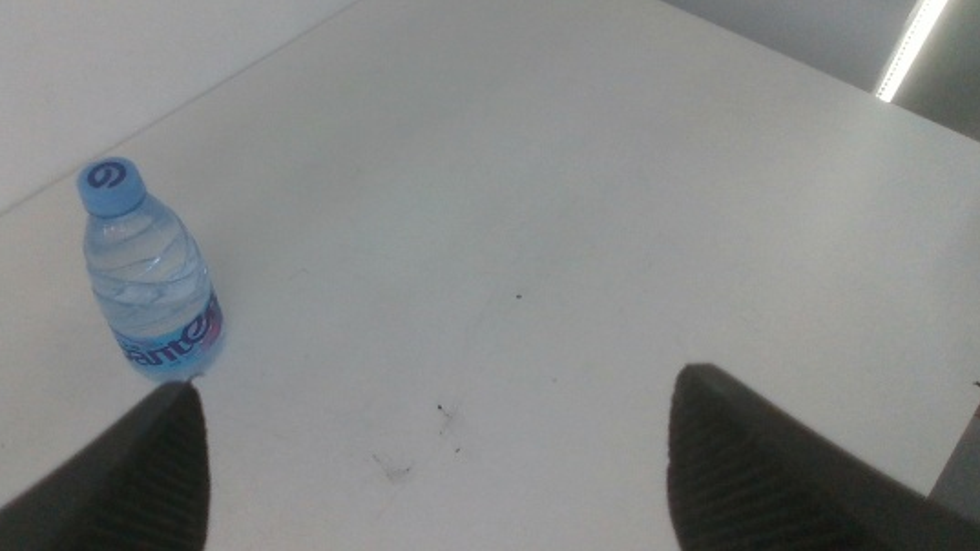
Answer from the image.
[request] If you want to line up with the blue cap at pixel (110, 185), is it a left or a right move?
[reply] left
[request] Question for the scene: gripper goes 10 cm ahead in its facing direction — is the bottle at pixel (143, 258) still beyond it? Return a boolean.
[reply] True
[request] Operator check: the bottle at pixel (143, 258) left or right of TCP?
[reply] left
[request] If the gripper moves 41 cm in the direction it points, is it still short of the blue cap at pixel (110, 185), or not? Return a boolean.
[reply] False
